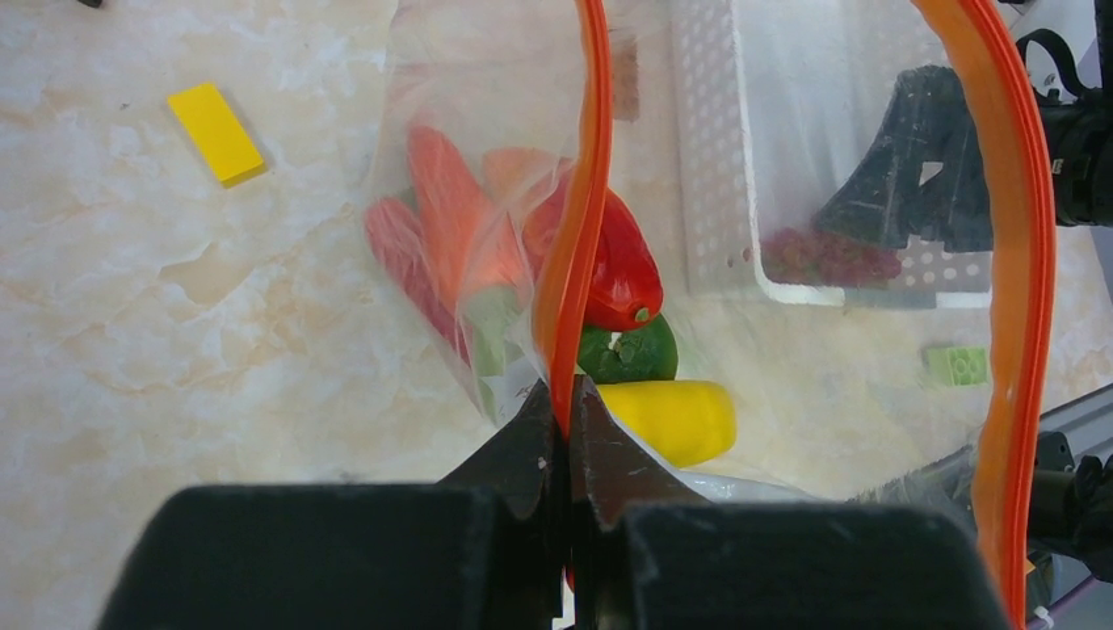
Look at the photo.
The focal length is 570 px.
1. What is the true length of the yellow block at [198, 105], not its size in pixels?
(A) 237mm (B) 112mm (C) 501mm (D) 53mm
(D) 53mm
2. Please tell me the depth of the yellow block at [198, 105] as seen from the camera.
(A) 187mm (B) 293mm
(B) 293mm
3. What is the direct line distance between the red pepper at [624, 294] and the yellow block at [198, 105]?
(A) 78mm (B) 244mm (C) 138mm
(B) 244mm
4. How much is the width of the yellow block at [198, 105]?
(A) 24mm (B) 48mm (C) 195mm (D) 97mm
(A) 24mm
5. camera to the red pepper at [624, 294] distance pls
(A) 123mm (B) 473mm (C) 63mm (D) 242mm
(D) 242mm
